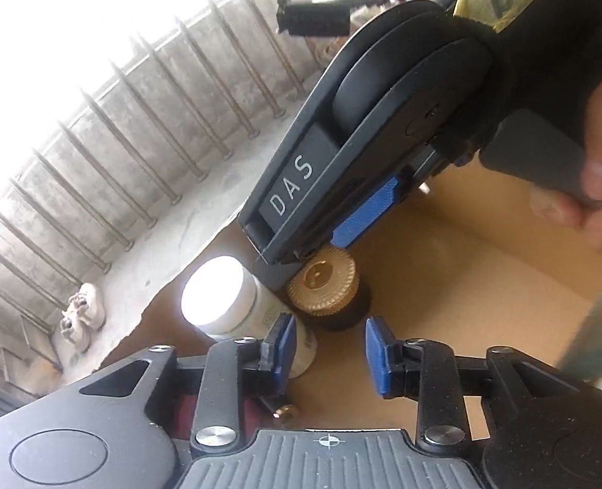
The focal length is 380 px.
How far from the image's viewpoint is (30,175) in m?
1.262

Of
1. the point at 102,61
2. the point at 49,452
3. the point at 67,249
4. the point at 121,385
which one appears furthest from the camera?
the point at 67,249

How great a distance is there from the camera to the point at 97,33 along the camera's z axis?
1.166 meters

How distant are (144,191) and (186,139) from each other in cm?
28.6

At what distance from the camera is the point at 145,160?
4.966ft

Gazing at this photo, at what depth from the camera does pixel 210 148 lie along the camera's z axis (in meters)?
1.649

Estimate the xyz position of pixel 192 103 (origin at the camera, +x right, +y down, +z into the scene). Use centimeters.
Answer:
(-46.8, -58.8, 151.1)

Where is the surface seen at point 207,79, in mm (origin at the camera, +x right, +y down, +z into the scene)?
(-409, -693, 1500)

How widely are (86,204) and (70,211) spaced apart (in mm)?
78

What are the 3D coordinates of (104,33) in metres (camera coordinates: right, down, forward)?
(-0.779, -0.795, 1.180)

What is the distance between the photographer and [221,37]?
1440mm

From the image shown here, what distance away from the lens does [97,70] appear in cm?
123.8

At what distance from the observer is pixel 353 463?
56mm

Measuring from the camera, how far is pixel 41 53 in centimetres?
107.7

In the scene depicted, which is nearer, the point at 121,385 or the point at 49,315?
the point at 121,385

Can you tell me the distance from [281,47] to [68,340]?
1556 millimetres

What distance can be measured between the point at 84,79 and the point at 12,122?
342 millimetres

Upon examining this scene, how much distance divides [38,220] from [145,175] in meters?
0.521

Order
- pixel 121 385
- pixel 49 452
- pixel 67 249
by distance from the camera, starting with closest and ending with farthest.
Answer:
pixel 49 452
pixel 121 385
pixel 67 249

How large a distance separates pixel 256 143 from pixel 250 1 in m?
0.640

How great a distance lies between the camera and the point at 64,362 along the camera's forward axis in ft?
4.204

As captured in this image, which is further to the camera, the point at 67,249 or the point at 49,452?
the point at 67,249

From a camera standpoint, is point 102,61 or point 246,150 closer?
point 102,61
